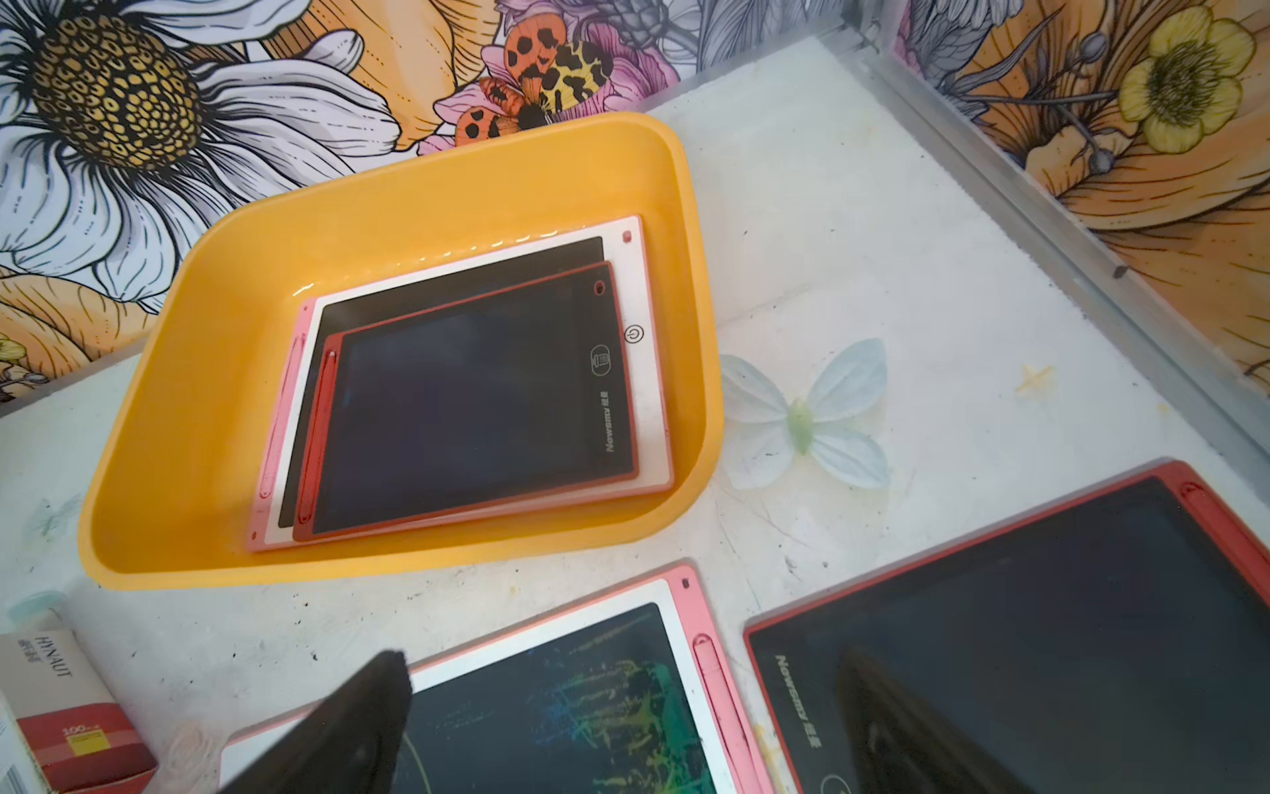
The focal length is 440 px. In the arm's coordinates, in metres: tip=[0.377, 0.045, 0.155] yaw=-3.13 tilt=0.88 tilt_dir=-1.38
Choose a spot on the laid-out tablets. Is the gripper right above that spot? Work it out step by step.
Laid-out tablets: at (622, 669)
Spot straight below the gripper: (687, 640)
Gap right in the picture ≈ -0.035 m
Gap up in the picture ≈ -0.013 m
Picture right, in the arm's axes = (cos(yaw), sin(yaw)) = (cos(-3.13), sin(-3.13)) = (-1.000, -0.012)
Picture up, in the arm's axes = (-sin(yaw), cos(yaw)) = (0.012, -1.000)
Move = gap right * picture right + gap up * picture up = -0.035 * (-1.000, -0.012) + (-0.013) * (0.012, -1.000) = (0.035, 0.013) m
Goal = tip + move = (0.377, 0.045) + (0.035, 0.013) = (0.412, 0.058) m
Distance to move = sqrt(0.035^2 + 0.013^2) = 0.037 m
Lined up (within 0.02 m)? 0.037 >= 0.02, so no
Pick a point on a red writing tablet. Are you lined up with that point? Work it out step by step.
Red writing tablet: at (467, 397)
Spot straight below the gripper: (687, 640)
Gap right in the picture ≈ -0.138 m
Gap up in the picture ≈ 0.136 m
Picture right, in the arm's axes = (cos(yaw), sin(yaw)) = (cos(-3.13), sin(-3.13)) = (-1.000, -0.012)
Picture up, in the arm's axes = (-sin(yaw), cos(yaw)) = (0.012, -1.000)
Move = gap right * picture right + gap up * picture up = -0.138 * (-1.000, -0.012) + 0.136 * (0.012, -1.000) = (0.140, -0.134) m
Goal = tip + move = (0.377, 0.045) + (0.140, -0.134) = (0.517, -0.089) m
Distance to move = sqrt(0.140^2 + (-0.134)^2) = 0.194 m
Lined up (within 0.02 m)? 0.194 >= 0.02, so no
